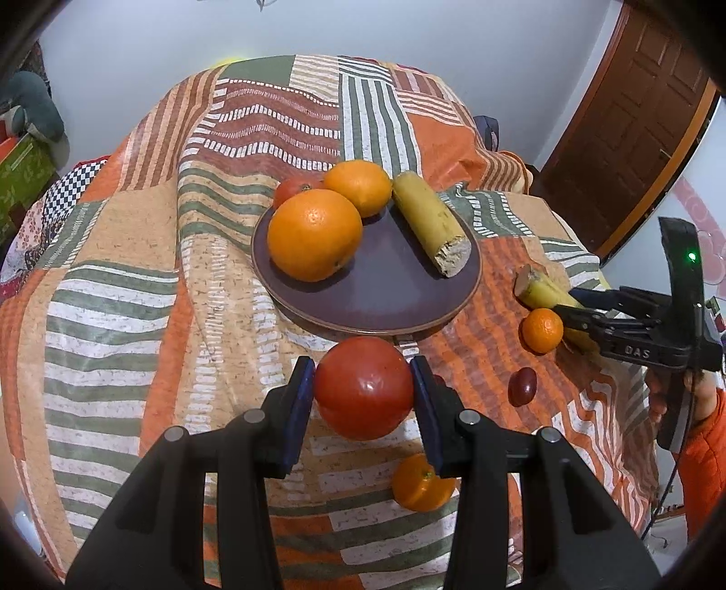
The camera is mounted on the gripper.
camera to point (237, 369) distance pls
~152 mm

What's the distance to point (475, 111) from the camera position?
~1272 mm

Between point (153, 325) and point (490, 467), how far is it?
~221 mm

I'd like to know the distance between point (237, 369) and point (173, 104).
~385 mm

